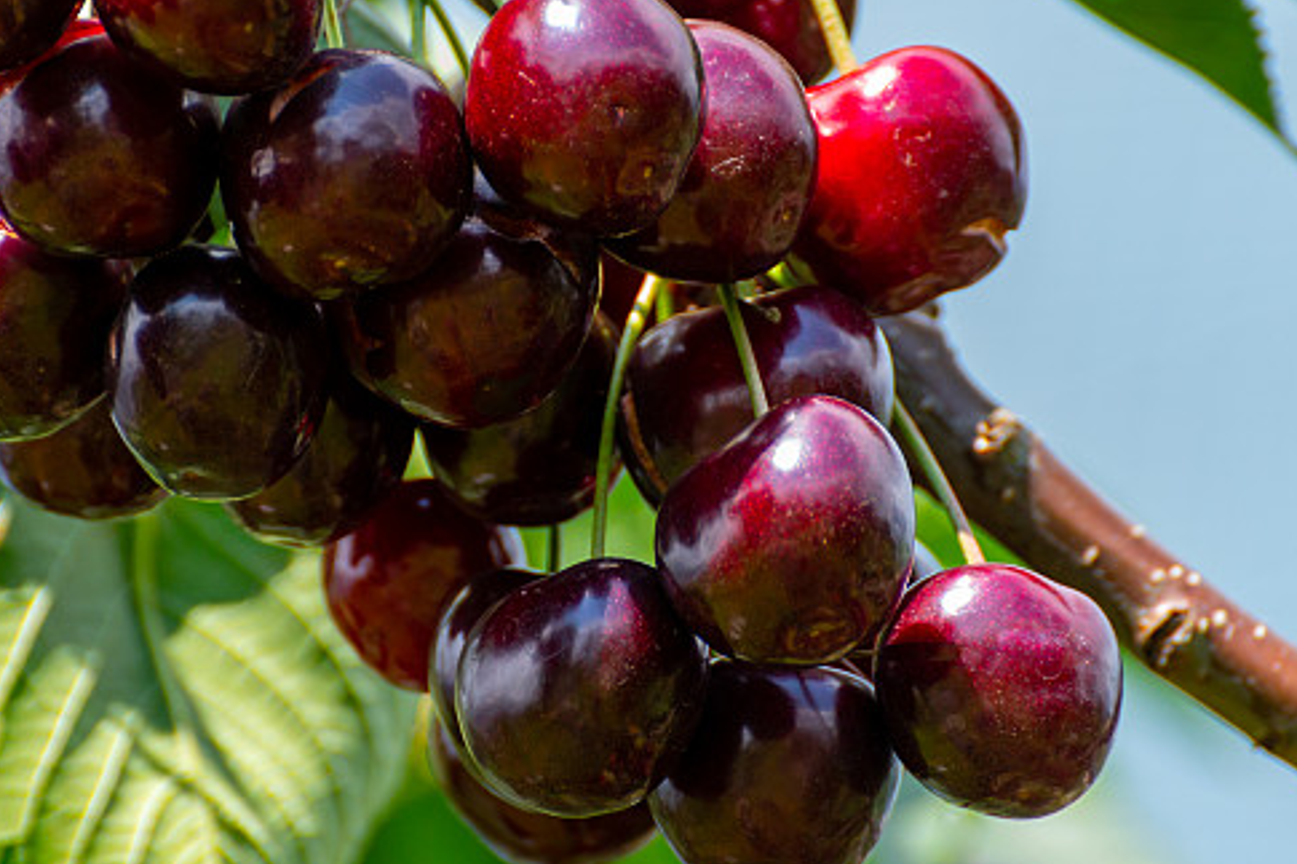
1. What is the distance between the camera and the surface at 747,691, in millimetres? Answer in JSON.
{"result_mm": 291}
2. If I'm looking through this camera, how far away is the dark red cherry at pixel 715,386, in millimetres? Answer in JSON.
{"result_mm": 296}
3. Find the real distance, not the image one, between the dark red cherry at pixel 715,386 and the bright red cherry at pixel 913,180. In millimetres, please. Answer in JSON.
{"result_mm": 29}
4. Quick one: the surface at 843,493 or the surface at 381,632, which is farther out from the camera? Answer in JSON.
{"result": "surface at 381,632"}
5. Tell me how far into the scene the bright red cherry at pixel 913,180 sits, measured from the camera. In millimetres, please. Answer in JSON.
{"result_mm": 306}
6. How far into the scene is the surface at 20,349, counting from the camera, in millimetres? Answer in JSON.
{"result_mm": 287}
